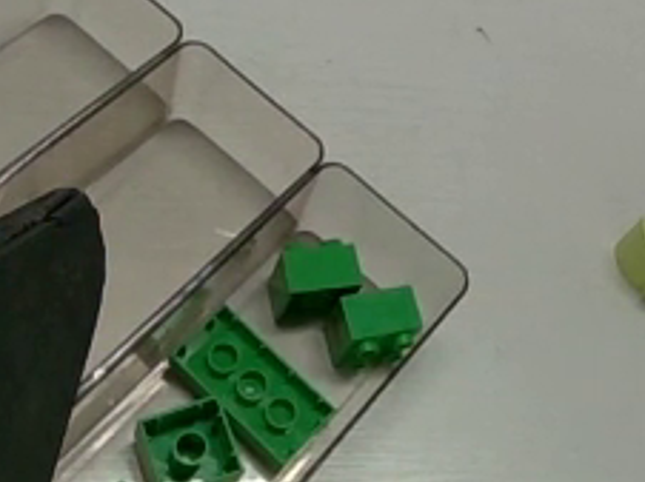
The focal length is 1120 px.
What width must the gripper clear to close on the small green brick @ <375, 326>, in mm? 41
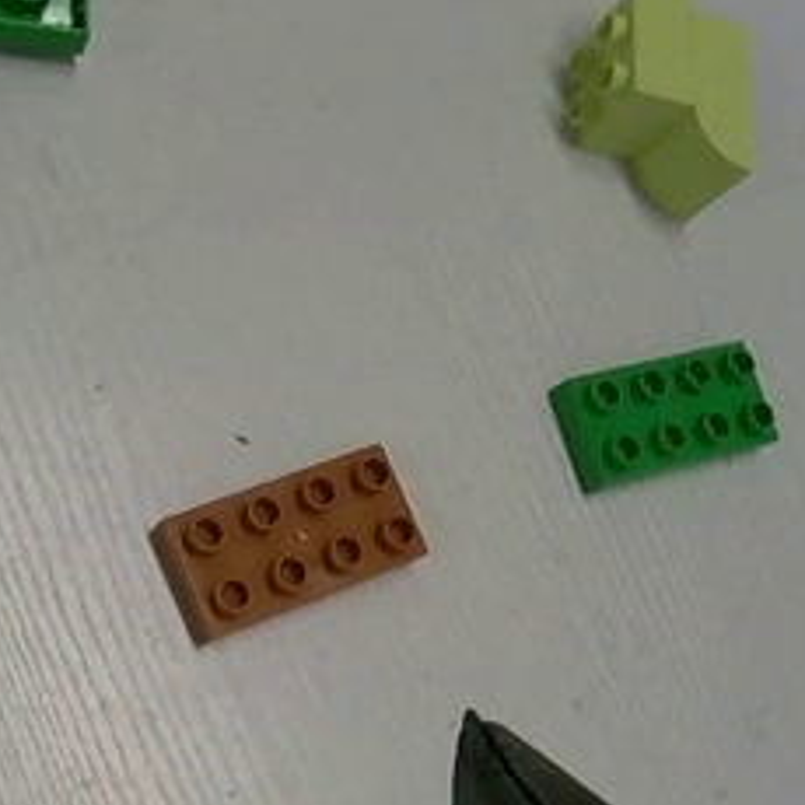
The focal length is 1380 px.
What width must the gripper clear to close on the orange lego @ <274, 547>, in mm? 31
